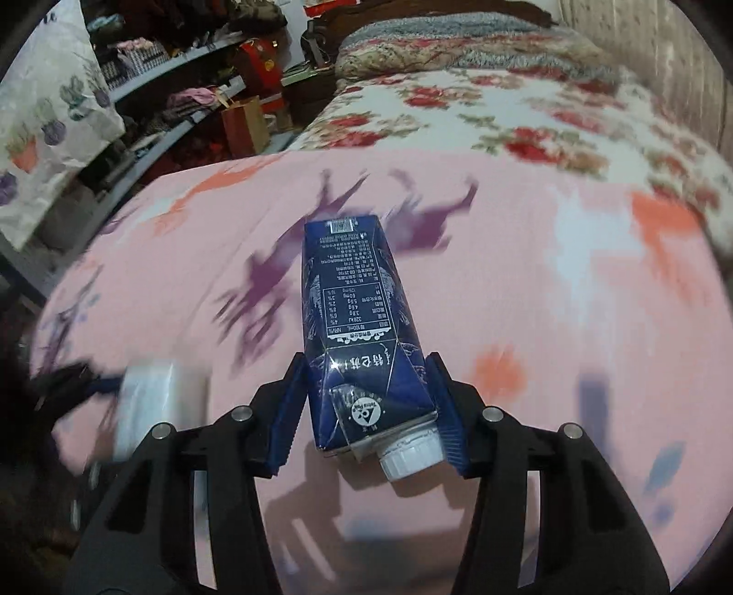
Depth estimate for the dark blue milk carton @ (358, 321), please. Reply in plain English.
114 mm from the camera.

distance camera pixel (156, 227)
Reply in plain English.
Pixel (156, 227) sits about 335 mm away.

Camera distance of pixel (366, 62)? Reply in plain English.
Close to 856 mm.

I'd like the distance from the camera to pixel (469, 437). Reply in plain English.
72 mm, roughly.

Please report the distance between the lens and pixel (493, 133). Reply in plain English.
438 mm, roughly.

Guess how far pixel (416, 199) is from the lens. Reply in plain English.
About 242 mm from the camera.

